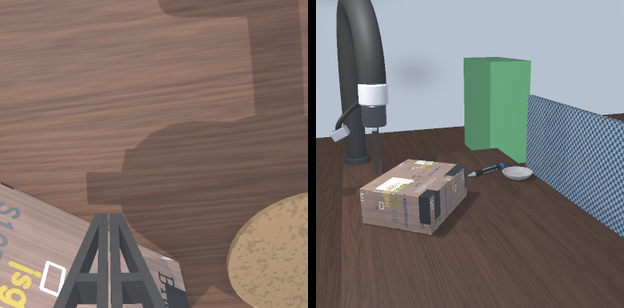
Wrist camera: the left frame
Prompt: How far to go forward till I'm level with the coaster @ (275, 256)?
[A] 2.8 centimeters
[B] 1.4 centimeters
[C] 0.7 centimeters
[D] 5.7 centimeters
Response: [D]

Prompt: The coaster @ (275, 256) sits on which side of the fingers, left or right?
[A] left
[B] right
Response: [B]

